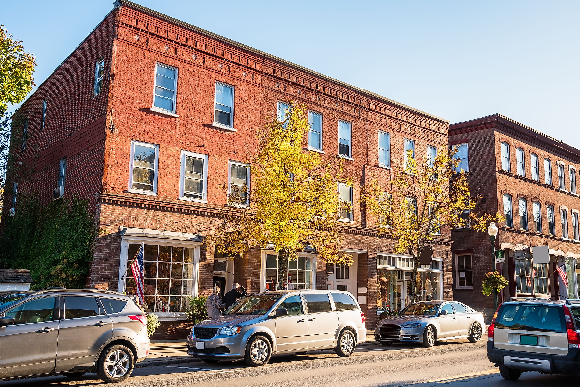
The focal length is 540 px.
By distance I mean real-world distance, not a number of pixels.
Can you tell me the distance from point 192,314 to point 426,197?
10193mm

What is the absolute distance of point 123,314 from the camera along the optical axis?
10.6m

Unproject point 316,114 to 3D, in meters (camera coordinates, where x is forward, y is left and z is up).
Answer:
(23.81, -1.19, 3.51)

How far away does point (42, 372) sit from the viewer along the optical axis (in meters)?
9.24

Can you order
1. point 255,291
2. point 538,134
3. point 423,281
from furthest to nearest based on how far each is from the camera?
point 538,134
point 423,281
point 255,291

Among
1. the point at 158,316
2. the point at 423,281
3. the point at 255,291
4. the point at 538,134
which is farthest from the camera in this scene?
the point at 538,134

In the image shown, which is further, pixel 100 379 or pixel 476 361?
pixel 476 361

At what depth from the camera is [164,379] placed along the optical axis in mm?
10511

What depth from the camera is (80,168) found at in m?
18.6

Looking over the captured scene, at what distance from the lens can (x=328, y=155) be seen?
23.6 metres

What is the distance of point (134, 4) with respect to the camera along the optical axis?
18.2 metres

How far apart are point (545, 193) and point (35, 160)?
31486 mm

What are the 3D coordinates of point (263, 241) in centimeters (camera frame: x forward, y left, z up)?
(1736, 87, -154)

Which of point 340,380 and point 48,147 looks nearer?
point 340,380

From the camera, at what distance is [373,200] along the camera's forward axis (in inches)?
895

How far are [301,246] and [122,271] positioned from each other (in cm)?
570

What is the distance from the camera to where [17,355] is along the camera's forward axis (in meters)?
8.92

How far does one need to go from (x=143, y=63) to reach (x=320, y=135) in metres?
8.50

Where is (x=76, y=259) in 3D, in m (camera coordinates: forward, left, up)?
(16.63, 6.62, -2.05)

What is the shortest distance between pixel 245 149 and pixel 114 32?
6.18 metres

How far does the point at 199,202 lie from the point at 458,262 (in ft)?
63.8

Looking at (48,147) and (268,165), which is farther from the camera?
(48,147)

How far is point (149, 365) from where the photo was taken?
12.7 m
